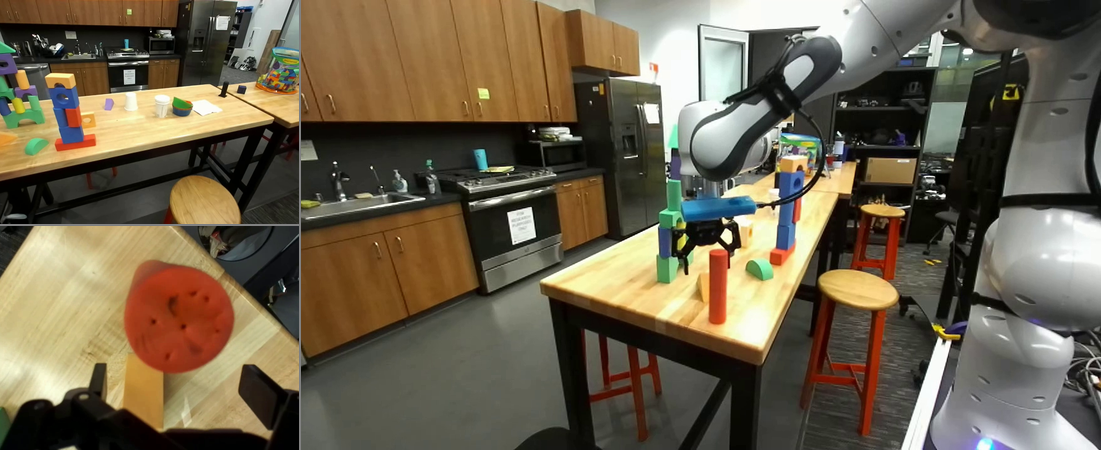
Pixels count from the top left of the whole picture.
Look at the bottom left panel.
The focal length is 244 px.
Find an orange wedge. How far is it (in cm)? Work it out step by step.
Pixel: (144, 388)
Endpoints: (123, 391), (163, 391)
Size in pixels = 163 - 123 = 40 px
True size: about 3.8 cm
Depth = focal length * true size / size in pixels = 244 * 3.8 / 40 = 23.2 cm
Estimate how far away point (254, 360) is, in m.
0.249
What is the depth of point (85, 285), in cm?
23.2
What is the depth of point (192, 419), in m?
0.273
